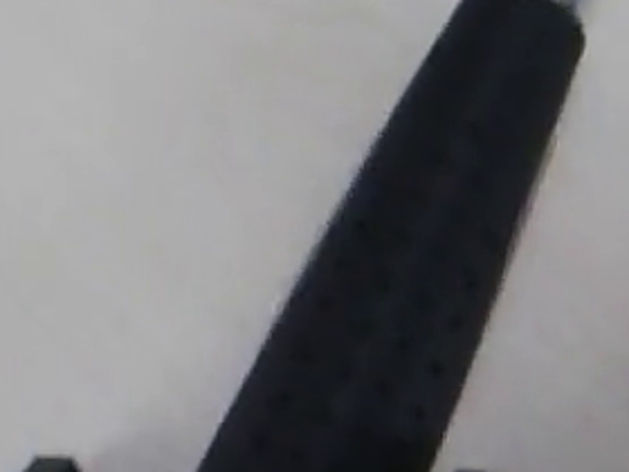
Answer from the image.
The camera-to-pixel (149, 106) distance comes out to 151 mm.
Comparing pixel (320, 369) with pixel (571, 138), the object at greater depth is pixel (571, 138).
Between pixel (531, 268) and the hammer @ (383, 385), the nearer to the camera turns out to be the hammer @ (383, 385).
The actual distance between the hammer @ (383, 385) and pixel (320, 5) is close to 62 mm.
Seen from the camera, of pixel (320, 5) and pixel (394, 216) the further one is pixel (320, 5).
